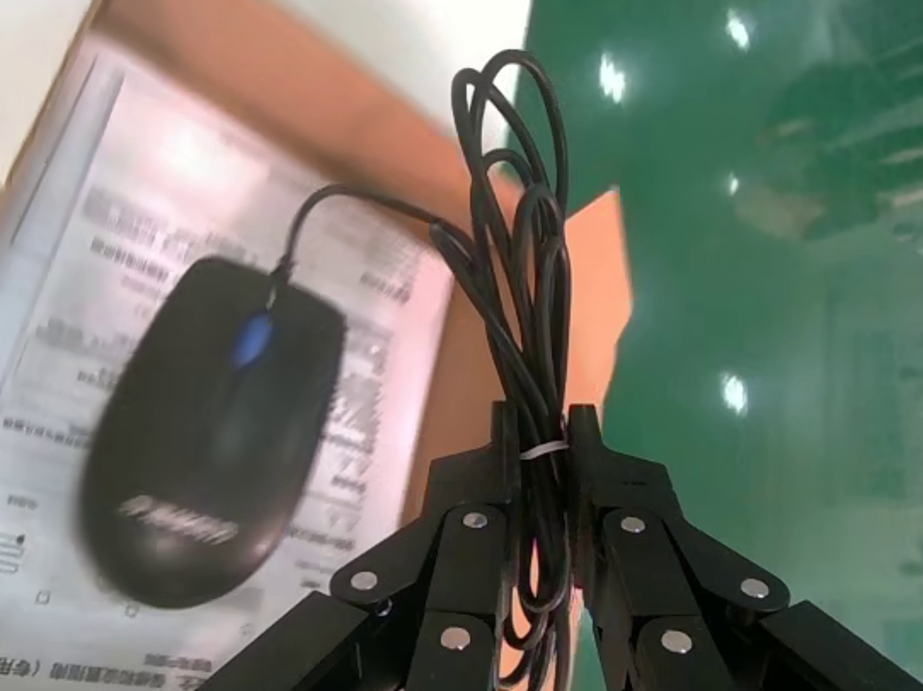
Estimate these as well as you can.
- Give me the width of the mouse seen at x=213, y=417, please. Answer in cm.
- 6.8 centimetres
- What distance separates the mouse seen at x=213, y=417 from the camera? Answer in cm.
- 24.5 centimetres
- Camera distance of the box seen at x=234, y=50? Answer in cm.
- 24.2 centimetres
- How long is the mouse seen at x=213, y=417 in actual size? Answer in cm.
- 11.5 centimetres
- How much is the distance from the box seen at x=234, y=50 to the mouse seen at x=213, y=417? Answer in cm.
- 12.1 centimetres
